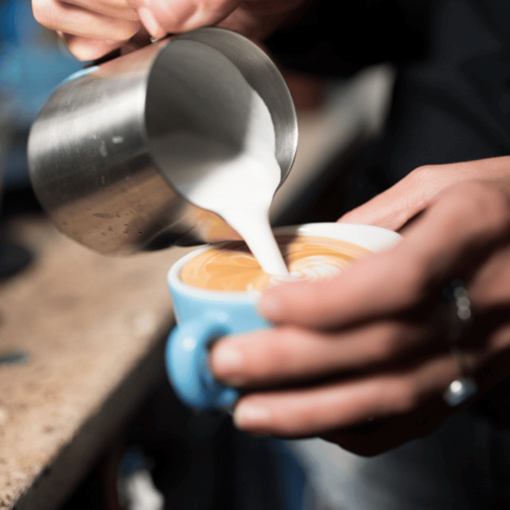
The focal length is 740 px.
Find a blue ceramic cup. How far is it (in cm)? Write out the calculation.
Position in the image: (232, 316)
Endpoints: (167, 370), (367, 225)
Apparent size = √((367 - 167)² + (370 - 225)²) = 247 px
True size ≈ 8.5 cm
Distance from the camera = focal length · true size / apparent size = 740 · 8.5 / 247 = 25.5 cm
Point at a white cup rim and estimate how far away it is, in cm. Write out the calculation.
Position in the image: (324, 230)
Endpoints: (169, 285), (399, 234)
Apparent size = √((399 - 169)² + (285 - 234)²) = 236 px
True size ≈ 9.9 cm
Distance from the camera = focal length · true size / apparent size = 740 · 9.9 / 236 = 31.0 cm
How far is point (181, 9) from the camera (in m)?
0.284
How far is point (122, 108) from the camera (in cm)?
27.2
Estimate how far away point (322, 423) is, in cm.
25.2
